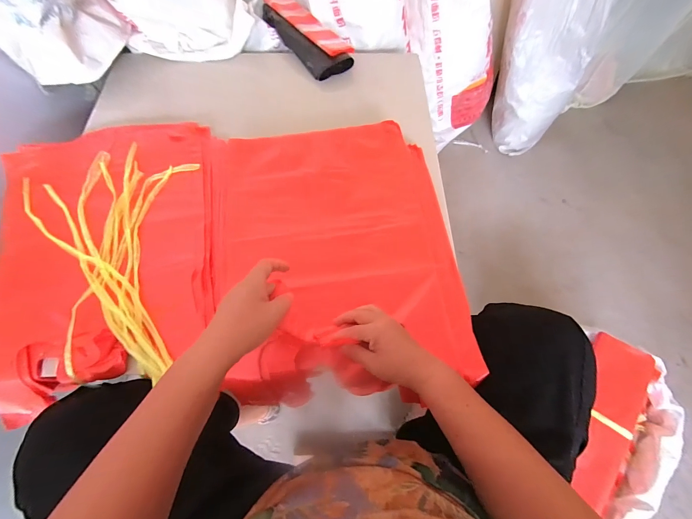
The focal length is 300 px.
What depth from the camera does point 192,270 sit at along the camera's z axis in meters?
0.52

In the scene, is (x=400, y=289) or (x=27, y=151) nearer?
(x=400, y=289)

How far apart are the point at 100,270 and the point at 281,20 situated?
0.73 metres

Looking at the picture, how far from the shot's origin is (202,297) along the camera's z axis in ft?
1.64

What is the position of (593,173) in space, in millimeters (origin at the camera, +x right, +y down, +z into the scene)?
(1022, -356, 1225)

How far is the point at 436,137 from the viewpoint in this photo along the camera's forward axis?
1.15m

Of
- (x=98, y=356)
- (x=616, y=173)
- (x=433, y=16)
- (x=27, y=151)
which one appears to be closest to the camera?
(x=98, y=356)

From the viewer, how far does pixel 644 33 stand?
1.17 metres

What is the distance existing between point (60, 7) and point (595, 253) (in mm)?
1607

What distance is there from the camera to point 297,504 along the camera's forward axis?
0.30 meters

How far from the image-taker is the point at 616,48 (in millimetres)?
1224

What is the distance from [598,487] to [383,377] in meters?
0.57

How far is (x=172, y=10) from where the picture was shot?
2.248 ft

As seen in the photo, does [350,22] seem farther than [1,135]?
Yes

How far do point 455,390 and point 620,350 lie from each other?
1.761ft

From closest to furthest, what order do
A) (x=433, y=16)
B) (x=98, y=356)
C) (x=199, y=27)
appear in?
(x=98, y=356)
(x=199, y=27)
(x=433, y=16)

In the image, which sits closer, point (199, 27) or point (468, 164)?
point (199, 27)

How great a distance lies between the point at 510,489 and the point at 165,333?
1.650 ft

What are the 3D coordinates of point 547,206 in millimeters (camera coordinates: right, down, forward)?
(774, -202, 1144)

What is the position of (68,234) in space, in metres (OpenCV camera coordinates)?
(-0.500, -0.045, 0.536)

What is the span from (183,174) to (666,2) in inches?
69.09

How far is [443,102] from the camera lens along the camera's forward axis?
41.06 inches

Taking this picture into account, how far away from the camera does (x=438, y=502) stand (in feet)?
0.97
